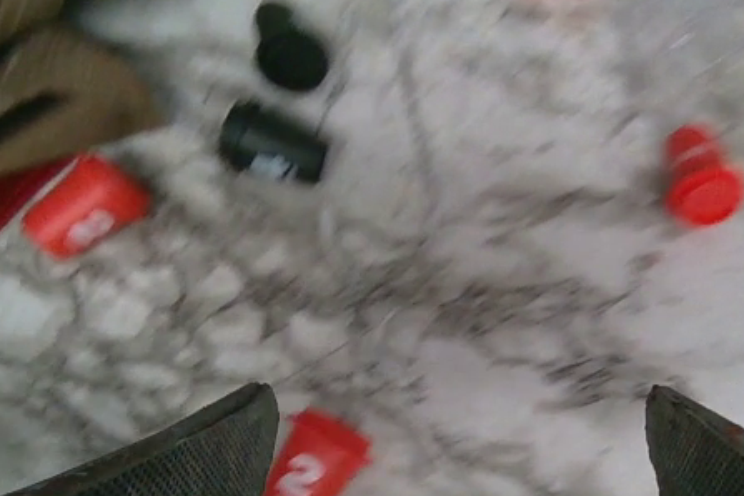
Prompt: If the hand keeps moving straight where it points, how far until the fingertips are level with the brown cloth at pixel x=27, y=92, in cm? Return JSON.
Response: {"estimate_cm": 15.6}

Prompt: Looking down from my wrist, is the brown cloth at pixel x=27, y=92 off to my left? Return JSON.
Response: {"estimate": true}

